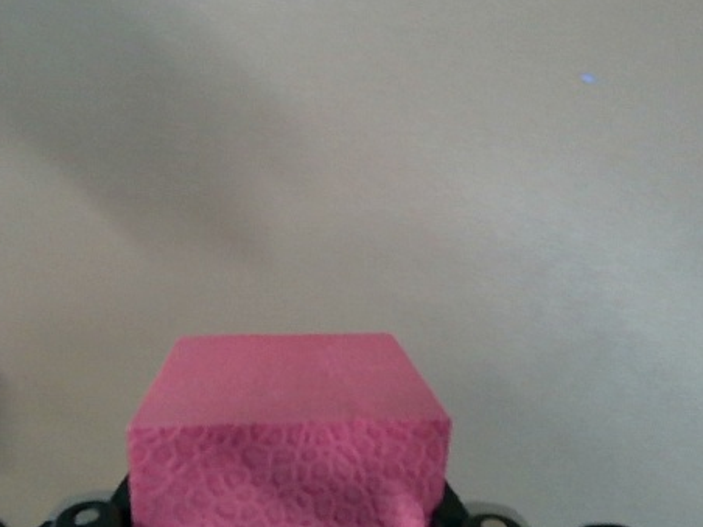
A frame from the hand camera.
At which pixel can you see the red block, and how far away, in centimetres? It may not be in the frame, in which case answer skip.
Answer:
(288, 471), 11.1 centimeters
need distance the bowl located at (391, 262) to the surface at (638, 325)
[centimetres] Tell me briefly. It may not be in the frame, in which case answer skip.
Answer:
skip
